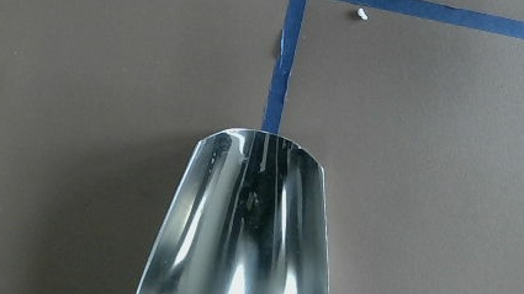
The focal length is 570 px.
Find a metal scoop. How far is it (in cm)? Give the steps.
Position in the image: (233, 268)
Edges: (148, 260), (327, 260)
Span in pixels = 327 − 148 = 179 px
True span ≈ 9.5 cm
Depth = focal length × true span ÷ span in pixels = 570 × 9.5 ÷ 179 = 30.3 cm
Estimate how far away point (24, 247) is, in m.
0.323
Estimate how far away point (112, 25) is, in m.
0.332
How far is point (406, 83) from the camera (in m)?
0.332
